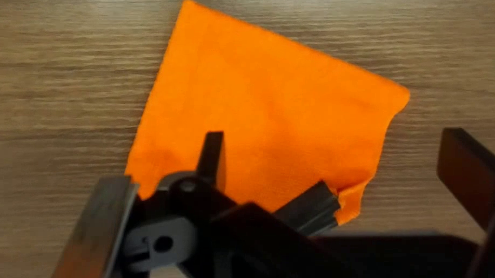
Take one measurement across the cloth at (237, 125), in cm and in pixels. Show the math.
Actual span ≈ 16.7 cm
Edges: (150, 92), (371, 178)
Span in pixels = √((371 − 150)² + (178 − 92)²) = 237 px
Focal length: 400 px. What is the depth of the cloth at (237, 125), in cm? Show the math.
Depth = focal length × actual span ÷ span in pixels = 400 × 16.7 ÷ 237 = 28.2 cm
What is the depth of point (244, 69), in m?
0.265
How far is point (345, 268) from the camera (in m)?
0.075
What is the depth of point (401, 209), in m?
0.297
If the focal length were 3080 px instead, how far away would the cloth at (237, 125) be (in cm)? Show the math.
Depth = focal length × actual span ÷ span in pixels = 3080 × 16.7 ÷ 237 = 217.0 cm
